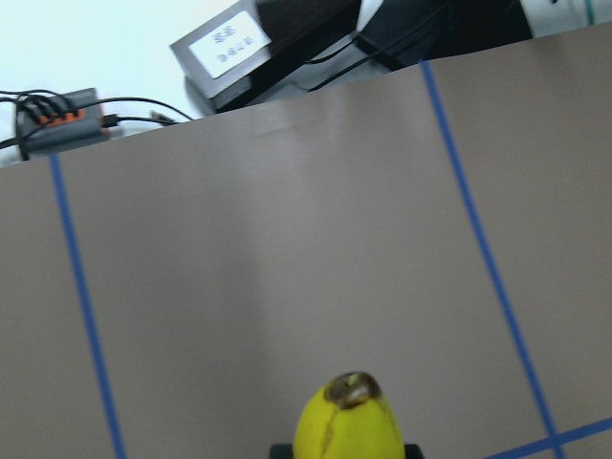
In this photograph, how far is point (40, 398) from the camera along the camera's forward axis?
413mm

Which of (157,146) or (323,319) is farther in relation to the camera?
(157,146)

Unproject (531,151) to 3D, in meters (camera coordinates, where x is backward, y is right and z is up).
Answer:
(-0.414, 0.211, 0.072)

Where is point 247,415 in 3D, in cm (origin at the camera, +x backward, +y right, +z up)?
(-39.8, -5.3, -16.9)

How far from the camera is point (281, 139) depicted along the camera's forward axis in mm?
432

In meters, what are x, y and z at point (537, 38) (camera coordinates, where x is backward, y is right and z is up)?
(-0.430, 0.226, 0.185)

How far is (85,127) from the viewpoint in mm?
479

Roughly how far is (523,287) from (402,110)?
0.199m

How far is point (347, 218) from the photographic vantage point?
41.7cm

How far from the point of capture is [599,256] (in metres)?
0.396

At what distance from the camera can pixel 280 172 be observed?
16.84 inches

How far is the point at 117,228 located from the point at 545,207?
1.333 ft

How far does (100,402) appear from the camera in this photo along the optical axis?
0.409 metres

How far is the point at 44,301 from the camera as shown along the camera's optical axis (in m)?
0.426

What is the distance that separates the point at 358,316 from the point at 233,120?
0.224 meters

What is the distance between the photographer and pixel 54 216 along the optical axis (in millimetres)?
438

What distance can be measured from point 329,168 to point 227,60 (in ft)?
0.521

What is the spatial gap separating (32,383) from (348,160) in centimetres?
36.7

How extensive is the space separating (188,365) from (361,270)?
18.3 centimetres

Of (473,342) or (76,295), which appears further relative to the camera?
(76,295)
